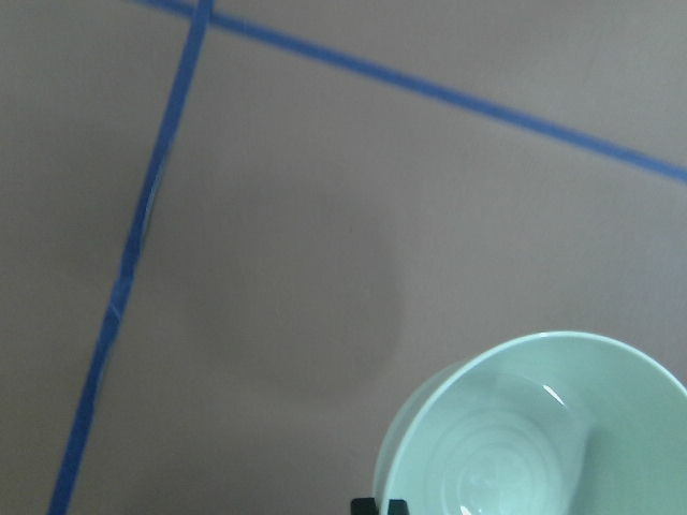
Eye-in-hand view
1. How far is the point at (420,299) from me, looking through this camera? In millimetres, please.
312
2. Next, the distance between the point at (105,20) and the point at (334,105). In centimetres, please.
14.3
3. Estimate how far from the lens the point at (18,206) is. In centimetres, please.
27.8
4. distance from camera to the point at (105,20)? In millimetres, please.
294
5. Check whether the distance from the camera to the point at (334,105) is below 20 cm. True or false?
false
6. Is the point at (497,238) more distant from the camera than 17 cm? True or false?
true
